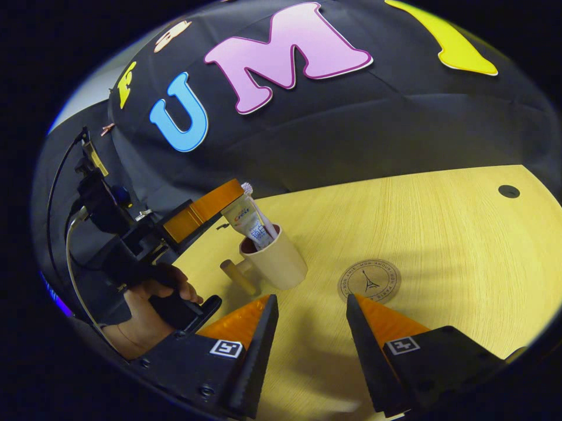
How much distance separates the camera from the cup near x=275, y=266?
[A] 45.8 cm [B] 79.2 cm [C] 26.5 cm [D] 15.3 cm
[C] 26.5 cm

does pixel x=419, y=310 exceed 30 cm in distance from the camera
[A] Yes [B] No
[B] No

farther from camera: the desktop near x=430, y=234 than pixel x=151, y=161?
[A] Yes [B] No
[B] No

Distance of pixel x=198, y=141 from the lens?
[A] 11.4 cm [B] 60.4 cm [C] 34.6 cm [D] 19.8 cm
[B] 60.4 cm

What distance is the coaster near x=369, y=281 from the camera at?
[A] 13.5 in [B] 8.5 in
[B] 8.5 in

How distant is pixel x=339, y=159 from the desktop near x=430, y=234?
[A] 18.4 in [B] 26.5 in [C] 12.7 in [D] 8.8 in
[C] 12.7 in

